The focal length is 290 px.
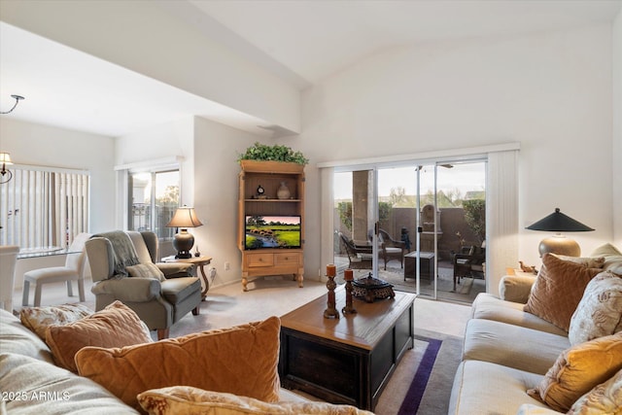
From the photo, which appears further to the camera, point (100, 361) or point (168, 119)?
point (168, 119)

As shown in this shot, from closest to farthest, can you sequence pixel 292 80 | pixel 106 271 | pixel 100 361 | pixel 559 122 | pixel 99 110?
pixel 100 361, pixel 106 271, pixel 559 122, pixel 99 110, pixel 292 80

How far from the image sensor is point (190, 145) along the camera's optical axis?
4211mm

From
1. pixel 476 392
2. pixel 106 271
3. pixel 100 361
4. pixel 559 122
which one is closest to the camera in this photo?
pixel 100 361

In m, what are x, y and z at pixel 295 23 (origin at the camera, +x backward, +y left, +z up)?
(-3.45, 0.18, 2.22)

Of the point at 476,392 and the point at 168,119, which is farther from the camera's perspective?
the point at 168,119

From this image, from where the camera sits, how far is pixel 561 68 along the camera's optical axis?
10.7ft

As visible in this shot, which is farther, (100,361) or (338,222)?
(338,222)

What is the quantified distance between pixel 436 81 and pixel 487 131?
99cm

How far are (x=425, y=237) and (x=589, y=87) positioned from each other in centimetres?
244

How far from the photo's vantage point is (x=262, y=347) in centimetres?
83

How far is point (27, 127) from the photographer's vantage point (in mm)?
4352

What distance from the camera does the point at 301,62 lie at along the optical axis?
426 cm

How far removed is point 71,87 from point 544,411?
4499 mm

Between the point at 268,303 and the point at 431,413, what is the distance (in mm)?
2338

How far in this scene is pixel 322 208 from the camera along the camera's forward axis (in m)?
4.84

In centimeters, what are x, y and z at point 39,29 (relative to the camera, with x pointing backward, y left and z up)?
(-221, 210, 137)

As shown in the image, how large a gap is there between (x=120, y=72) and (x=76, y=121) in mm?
2358

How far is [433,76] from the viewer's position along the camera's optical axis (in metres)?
3.99

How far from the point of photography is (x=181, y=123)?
4.29 meters

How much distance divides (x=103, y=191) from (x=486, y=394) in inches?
241

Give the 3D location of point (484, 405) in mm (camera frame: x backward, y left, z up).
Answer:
(-1128, -685, -783)

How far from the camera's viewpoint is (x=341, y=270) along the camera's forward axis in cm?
484
